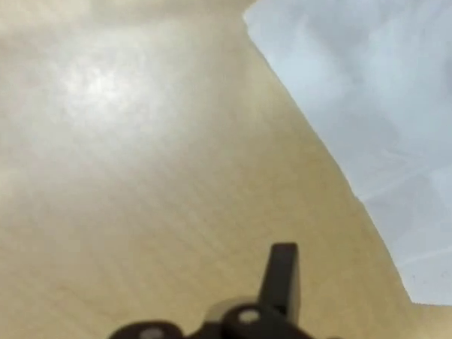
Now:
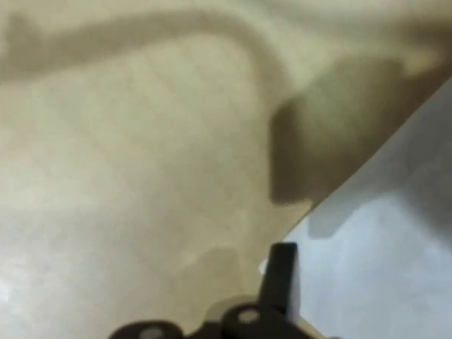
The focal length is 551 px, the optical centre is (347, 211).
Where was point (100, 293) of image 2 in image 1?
[128, 8]
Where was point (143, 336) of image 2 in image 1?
on the gripper
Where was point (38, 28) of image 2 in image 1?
out of view
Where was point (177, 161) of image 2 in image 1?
out of view
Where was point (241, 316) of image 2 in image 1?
on the gripper
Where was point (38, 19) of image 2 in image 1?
out of view
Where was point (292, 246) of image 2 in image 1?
on the gripper
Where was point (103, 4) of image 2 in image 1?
out of view
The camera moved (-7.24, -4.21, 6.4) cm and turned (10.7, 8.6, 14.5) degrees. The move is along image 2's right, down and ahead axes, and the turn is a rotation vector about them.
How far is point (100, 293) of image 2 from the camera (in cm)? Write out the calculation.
In image 1: (128, 8)
Lens distortion: small
Corrected for the turn = (128, 8) rotated by (-10.7, -8.6, -14.5) degrees = (4, 179)
Parallax in y = 179 - 293 = -114 px
Pixels from centre = 179 - 211 = -32 px
Depth = (focal length * move down - pixels from centre * move ahead) / parallax = (551 * (-4.21) - (-32) * 6.4) / (-114) = (-2319.71 - (-204.8)) / (-114) = -2114.91 / (-114) = 18.6 cm
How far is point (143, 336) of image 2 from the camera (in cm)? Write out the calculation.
In image 1: it moves with the camera, so can't triangulate
Depth by eye ~ 10.7 cm
